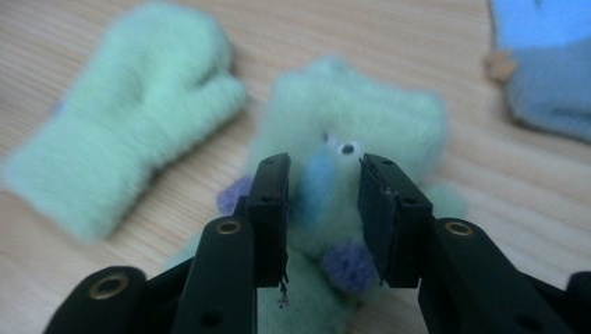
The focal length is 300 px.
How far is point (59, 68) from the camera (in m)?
0.17
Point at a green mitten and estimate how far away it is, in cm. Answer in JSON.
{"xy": [156, 93], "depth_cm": 13.0}
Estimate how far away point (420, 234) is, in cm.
7.0
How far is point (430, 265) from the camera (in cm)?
6.6
